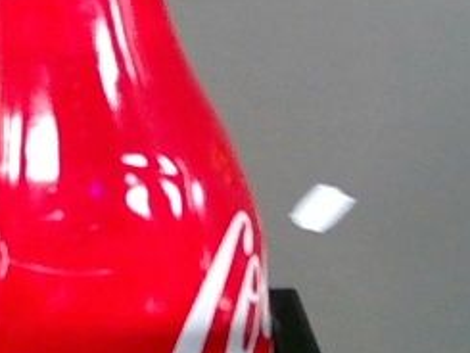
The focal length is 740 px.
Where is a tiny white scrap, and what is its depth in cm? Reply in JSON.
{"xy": [325, 206], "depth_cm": 44.3}
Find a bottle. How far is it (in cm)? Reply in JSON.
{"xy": [116, 263], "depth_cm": 10.7}
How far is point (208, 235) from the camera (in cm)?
11.1
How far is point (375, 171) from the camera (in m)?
0.440
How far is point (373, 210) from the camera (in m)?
0.443
